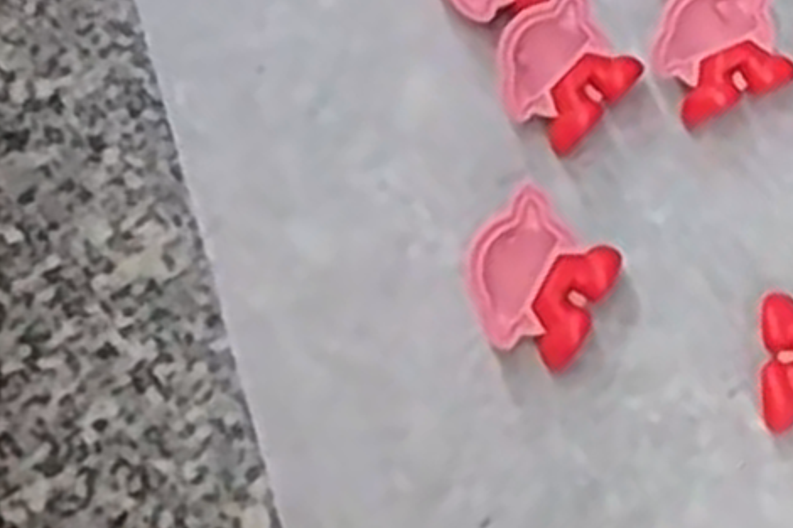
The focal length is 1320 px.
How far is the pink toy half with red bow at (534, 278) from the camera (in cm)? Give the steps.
Opposite edges: (474, 237), (591, 327)
True size: about 3.6 cm
Size in pixels = sqrt((591 - 474)^2 + (327 - 237)^2) = 148 px
Distance = focal length * true size / size in pixels = 1320 * 3.6 / 148 = 32.1 cm
